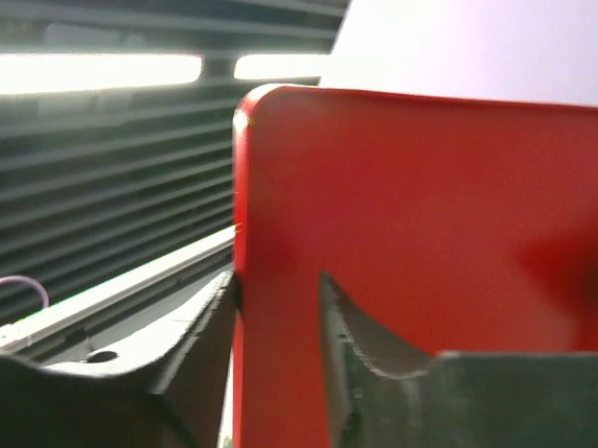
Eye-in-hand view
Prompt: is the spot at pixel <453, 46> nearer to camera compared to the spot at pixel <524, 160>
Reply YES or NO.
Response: NO

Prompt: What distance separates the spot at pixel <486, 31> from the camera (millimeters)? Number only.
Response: 725

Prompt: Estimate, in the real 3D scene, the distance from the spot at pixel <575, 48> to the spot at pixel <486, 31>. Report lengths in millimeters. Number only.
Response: 153

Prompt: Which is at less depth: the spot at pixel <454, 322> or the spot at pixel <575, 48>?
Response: spot at pixel <454, 322>

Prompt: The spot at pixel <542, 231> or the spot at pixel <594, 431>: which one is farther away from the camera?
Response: spot at pixel <542, 231>

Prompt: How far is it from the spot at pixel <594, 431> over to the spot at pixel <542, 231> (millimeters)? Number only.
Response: 184

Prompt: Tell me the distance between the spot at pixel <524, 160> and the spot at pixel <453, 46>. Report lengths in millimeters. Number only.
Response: 695

